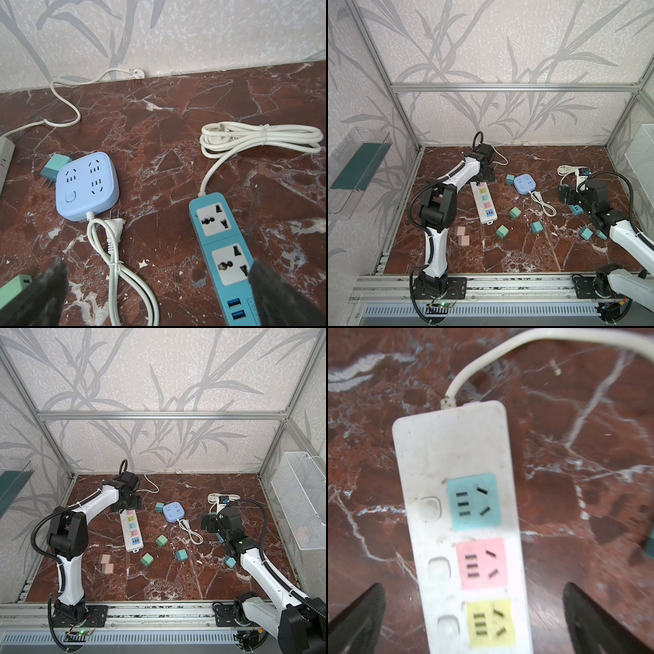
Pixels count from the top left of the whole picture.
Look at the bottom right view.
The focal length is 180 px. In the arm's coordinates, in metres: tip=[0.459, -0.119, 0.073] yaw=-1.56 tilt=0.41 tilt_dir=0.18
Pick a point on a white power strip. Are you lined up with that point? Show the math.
White power strip: pixel (457, 446)
Where the gripper would land: (476, 564)
Error right in the image ~ -0.013 m
Error up in the image ~ 0.076 m
Image right, in the arm's axes = (cos(yaw), sin(yaw)) = (cos(-1.56), sin(-1.56)) = (0.011, -1.000)
Image up, in the arm's axes = (-sin(yaw), cos(yaw)) = (1.000, 0.011)
Move = error right * image right + error up * image up = -0.013 * (0.011, -1.000) + 0.076 * (1.000, 0.011) = (0.076, 0.014) m
Target = tip + move = (0.459, -0.119) + (0.076, 0.014) = (0.535, -0.105) m
Length of the move = sqrt(0.076**2 + 0.014**2) = 0.077 m
Lined up (within 0.02 m)? 0.077 >= 0.02, so no
